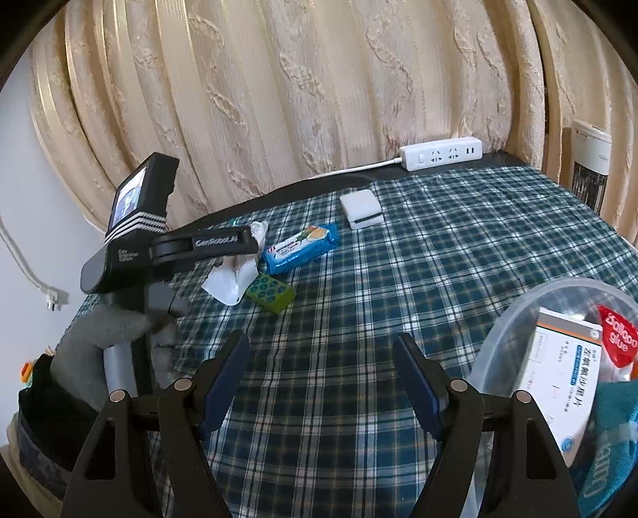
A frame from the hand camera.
1. Quick one: depth of the spot at (231, 73), in inches?
about 12.7 inches
2. Measure the straight-line distance from the spot at (508, 304) to the spot at (438, 283). I need it in inches.
about 2.8 inches
3. Please report how much more distance separates the camera from the spot at (438, 283) than from the spot at (474, 351). I need it in inches.
about 2.4 inches
4. Please estimate how far the spot at (231, 73) lies from the spot at (253, 375). I need it in inches.
about 19.1 inches
5. Distance of the spot at (400, 453) from the lens, in inches?
about 4.6 inches
6. Tell me the distance from the camera to the spot at (508, 304). I need it in inches.
about 6.5 inches
